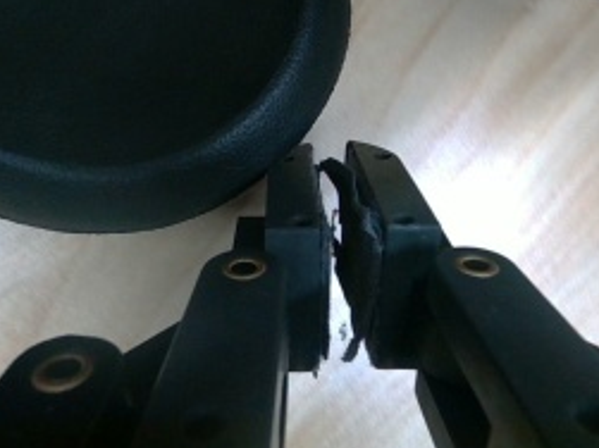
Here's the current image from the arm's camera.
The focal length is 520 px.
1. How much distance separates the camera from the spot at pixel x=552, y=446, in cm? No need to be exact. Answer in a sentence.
From where the picture was taken, the spot at pixel x=552, y=446 is about 5 centimeters away.
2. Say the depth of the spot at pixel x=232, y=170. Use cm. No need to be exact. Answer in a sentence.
Relative to the camera, the spot at pixel x=232, y=170 sits at a depth of 8 centimeters.
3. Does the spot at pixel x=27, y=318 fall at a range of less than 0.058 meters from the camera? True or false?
False
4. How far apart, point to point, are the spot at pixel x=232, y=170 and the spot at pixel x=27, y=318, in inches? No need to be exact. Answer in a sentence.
Measured point to point, the spot at pixel x=232, y=170 and the spot at pixel x=27, y=318 are 3 inches apart.
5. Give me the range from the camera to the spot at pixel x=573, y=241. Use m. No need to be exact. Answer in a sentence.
From the lens, the spot at pixel x=573, y=241 is about 0.14 meters away.
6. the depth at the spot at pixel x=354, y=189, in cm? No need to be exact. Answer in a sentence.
The distance between the lens and the spot at pixel x=354, y=189 is 9 centimeters.
